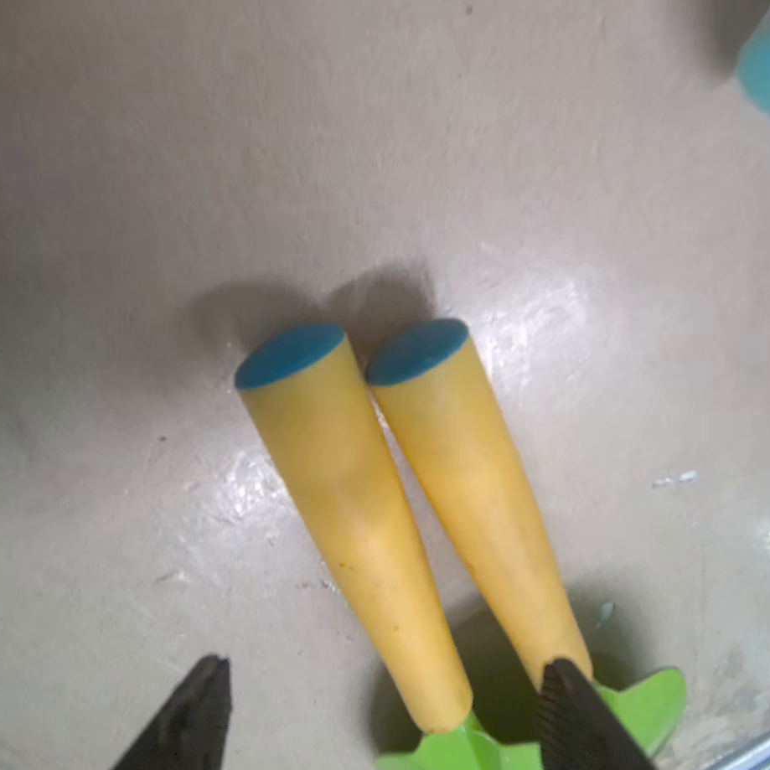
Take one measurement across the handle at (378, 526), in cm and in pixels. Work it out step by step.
True size ≈ 2.2 cm
Edge pixels: (319, 551), (411, 513)
Apparent size = √((411 - 319)² + (551 - 513)²) = 100 px
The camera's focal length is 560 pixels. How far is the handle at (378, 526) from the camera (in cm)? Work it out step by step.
Depth = focal length × true size / apparent size = 560 × 2.2 / 100 = 12.3 cm
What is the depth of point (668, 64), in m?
0.131
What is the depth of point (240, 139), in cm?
11.6
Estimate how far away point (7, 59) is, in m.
0.102
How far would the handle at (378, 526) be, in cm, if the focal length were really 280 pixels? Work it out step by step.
Depth = focal length × true size / apparent size = 280 × 2.2 / 100 = 6.2 cm
